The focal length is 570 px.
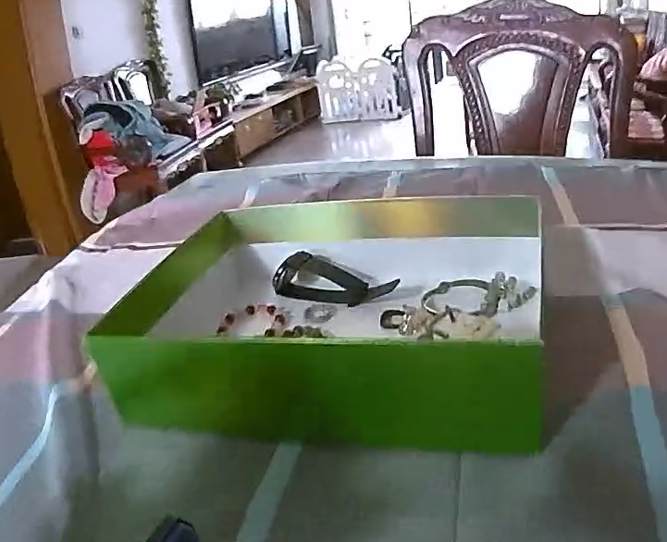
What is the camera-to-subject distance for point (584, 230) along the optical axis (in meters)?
0.493

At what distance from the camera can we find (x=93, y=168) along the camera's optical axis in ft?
10.042

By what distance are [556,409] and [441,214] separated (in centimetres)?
19.3

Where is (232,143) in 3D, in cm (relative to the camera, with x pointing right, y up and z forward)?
(-74.1, 91.8, 400.5)

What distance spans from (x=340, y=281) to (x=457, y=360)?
7.95 inches

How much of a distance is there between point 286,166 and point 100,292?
39.4 cm

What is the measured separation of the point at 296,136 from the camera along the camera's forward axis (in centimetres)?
486.0

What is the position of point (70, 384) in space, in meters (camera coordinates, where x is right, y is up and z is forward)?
(-0.220, -0.084, 0.429)

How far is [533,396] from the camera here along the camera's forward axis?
25.7cm

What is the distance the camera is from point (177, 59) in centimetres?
405.4

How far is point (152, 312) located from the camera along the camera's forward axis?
406mm

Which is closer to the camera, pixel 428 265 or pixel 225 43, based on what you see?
pixel 428 265

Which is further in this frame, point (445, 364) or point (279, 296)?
point (279, 296)

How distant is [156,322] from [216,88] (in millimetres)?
3895

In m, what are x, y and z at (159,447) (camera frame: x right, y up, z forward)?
(-0.114, -0.107, 0.341)

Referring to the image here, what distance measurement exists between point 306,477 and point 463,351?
0.114 meters

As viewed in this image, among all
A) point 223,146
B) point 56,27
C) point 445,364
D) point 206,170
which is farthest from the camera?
point 223,146

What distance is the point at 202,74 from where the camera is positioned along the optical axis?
433.7 centimetres

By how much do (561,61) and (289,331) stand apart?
82.1 cm

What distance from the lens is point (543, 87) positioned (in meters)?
0.986

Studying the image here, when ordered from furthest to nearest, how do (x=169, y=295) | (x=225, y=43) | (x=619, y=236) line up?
(x=225, y=43), (x=619, y=236), (x=169, y=295)

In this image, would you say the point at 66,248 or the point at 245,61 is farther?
the point at 245,61

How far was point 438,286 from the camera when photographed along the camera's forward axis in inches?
17.55
